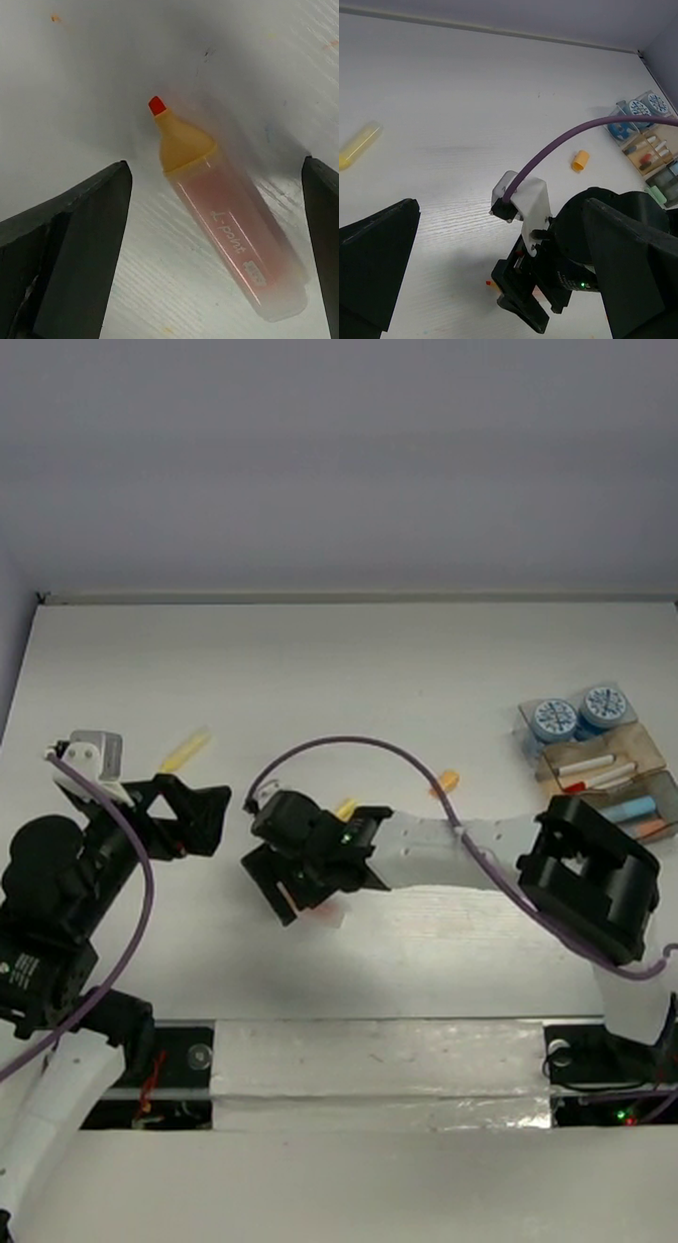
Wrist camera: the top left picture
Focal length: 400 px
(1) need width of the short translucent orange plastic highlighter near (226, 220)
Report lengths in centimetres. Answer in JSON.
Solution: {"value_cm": 2.6}
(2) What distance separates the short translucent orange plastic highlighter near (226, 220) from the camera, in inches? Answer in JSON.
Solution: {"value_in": 6.1}
